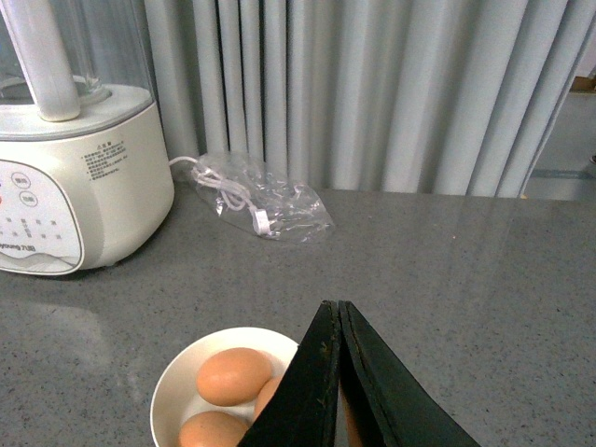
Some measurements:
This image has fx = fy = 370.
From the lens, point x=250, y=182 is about 55 centimetres away.
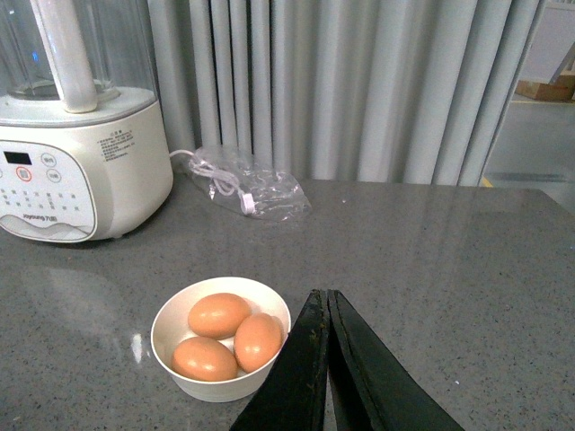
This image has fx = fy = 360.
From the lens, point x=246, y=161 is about 63 centimetres away.
